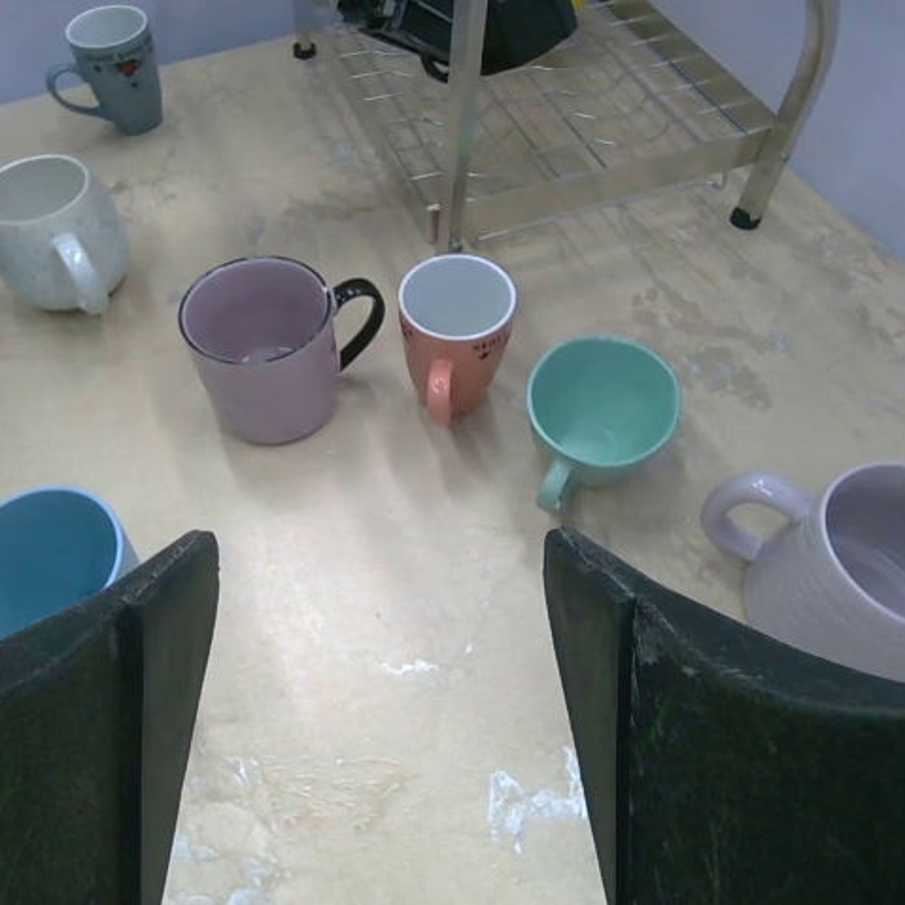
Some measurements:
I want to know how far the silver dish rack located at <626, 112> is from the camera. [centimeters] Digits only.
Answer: 67.8
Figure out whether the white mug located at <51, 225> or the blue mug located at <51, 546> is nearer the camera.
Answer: blue mug
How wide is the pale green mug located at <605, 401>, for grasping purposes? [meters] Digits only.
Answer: 0.082
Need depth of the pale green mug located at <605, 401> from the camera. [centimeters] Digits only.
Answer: 46.1
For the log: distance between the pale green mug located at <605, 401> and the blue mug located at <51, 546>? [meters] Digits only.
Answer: 0.327
